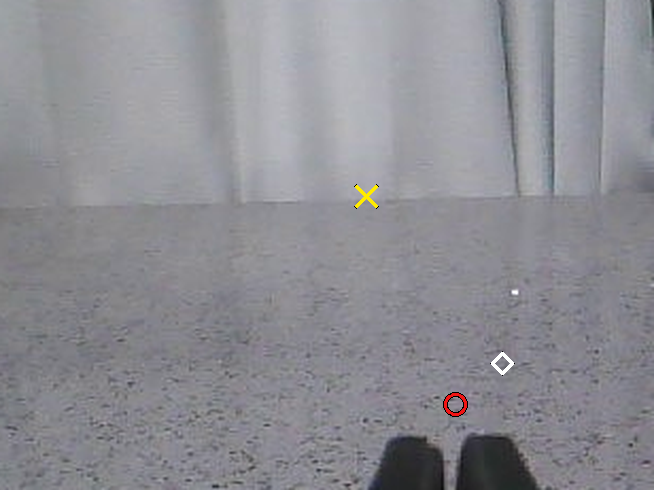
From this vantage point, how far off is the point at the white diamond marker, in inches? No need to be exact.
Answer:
18 in or so.
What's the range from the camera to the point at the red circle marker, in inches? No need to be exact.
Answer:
That's 16 in.
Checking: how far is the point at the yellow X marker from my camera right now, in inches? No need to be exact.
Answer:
Estimated at 29 in.
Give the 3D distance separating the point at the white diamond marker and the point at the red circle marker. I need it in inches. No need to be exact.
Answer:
Looks like 2 in.
